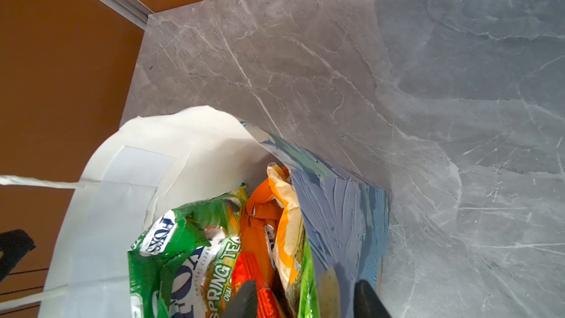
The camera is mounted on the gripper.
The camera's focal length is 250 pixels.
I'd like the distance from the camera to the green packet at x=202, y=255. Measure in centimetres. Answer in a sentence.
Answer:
Measured from the camera, the green packet at x=202, y=255 is 17.2 centimeters away.
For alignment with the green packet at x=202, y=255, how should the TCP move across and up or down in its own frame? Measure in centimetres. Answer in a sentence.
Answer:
The in-plane displacement from the gripper axis to the green packet at x=202, y=255 amounts to 7.1 centimeters left and 4.8 centimeters down.
